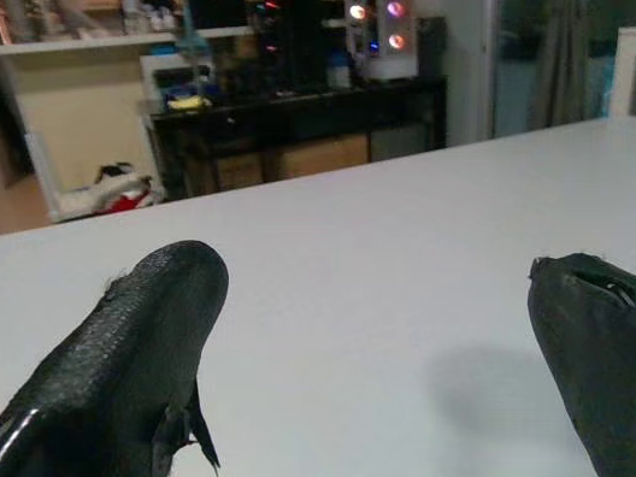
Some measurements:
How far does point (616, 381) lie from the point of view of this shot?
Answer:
Around 7 centimetres
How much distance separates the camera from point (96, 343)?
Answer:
Around 6 centimetres
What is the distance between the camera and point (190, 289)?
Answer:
Around 8 centimetres
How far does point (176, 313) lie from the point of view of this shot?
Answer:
Around 8 centimetres
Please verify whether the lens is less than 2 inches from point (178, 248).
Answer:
No
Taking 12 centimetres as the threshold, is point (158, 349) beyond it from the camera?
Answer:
No
